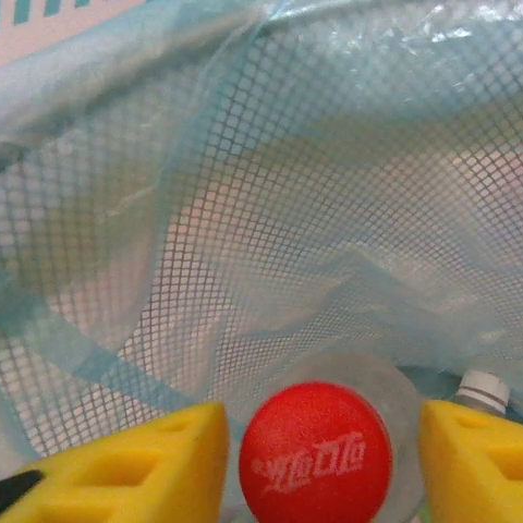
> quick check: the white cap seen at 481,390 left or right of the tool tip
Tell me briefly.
My answer: right.
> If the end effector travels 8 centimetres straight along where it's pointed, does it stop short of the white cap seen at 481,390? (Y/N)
Y
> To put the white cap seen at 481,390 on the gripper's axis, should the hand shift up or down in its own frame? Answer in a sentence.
Move down.
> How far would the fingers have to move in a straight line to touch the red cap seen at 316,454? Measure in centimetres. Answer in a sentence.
That's about 1.3 centimetres.
